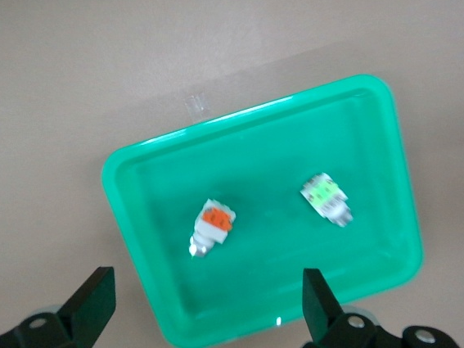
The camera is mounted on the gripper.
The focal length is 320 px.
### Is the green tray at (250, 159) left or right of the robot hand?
right

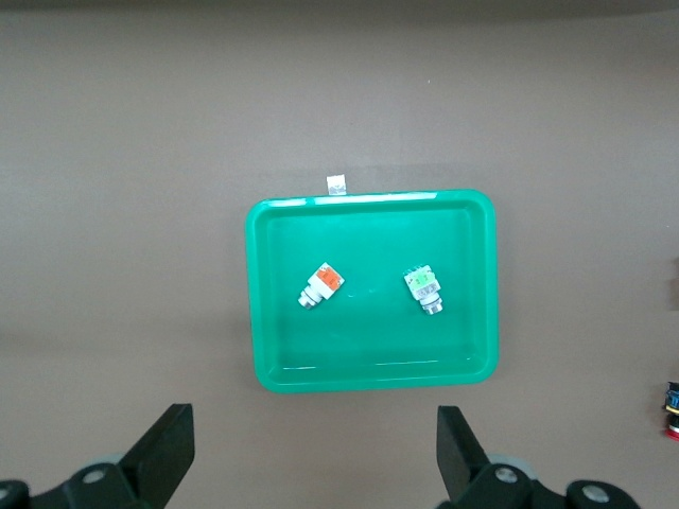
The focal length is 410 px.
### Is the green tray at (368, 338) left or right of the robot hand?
right

